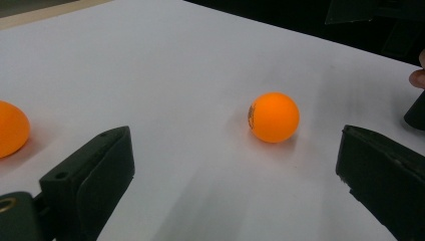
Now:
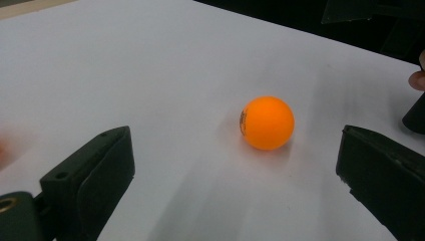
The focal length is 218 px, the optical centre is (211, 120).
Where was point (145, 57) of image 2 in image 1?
[158, 58]
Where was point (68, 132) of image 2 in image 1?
[89, 124]
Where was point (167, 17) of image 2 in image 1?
[177, 21]
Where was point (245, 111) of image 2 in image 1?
[253, 106]
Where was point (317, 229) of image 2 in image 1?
[321, 214]
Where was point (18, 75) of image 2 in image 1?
[42, 74]
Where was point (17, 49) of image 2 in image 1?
[40, 50]
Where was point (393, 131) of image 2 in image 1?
[395, 128]
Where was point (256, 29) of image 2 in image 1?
[261, 32]
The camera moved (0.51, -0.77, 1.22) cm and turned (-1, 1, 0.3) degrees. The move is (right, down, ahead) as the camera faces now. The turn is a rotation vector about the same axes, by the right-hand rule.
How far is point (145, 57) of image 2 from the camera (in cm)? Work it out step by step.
Same point in image 1: (158, 58)
Lens distortion: small
Without the rotation = (158, 58) rotated by (1, -1, -0.3) degrees = (153, 54)
Parallax in x = 153 - 145 = 8 px, too small to triangulate
Depth by eye ~ 24.6 cm
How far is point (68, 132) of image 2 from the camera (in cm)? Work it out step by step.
Same point in image 1: (89, 124)
Lens distortion: small
Without the rotation = (89, 124) rotated by (1, -1, -0.3) degrees = (84, 121)
Parallax in x = 84 - 68 = 16 px
Pixels from centre = 84 - 211 = -127 px
Depth = (focal length * move right - pixels from centre * move ahead) / parallax = (218 * 0.51 - (-127) * 1.22) / 16 = (111.18 - (-154.94)) / 16 = 266.12 / 16 = 16.6 cm
